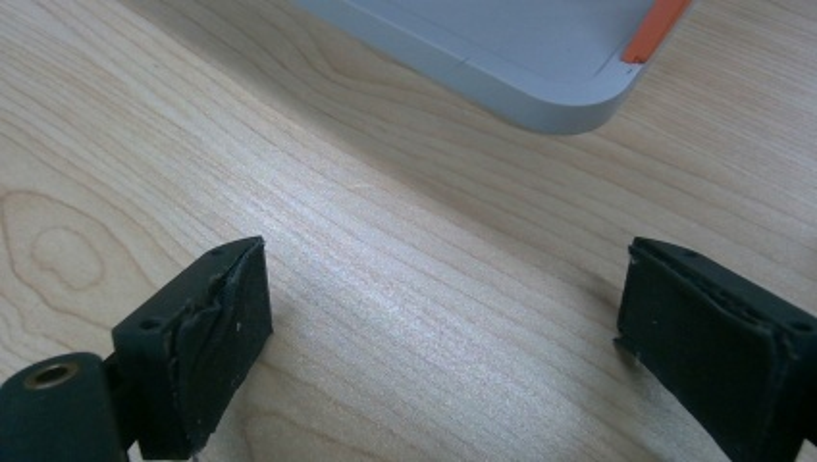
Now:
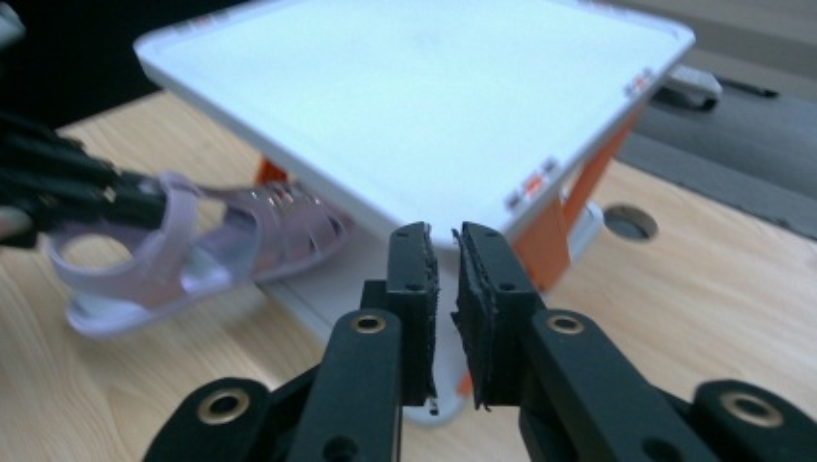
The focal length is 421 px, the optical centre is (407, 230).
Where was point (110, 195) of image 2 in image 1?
out of view
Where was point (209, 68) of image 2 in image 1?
out of view
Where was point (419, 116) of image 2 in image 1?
out of view
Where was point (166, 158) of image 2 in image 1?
out of view
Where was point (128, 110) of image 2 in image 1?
out of view
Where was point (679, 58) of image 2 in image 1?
out of view
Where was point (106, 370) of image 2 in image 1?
out of view
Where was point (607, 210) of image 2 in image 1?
out of view
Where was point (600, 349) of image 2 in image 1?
on the gripper
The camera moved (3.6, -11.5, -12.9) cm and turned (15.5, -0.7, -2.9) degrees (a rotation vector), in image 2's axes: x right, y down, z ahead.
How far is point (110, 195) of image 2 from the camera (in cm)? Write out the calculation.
Match in image 1: out of view, so can't triangulate
Estimated depth: about 24.4 cm
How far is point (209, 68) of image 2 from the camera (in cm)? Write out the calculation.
Match in image 1: out of view, so can't triangulate
Estimated depth: about 22.4 cm
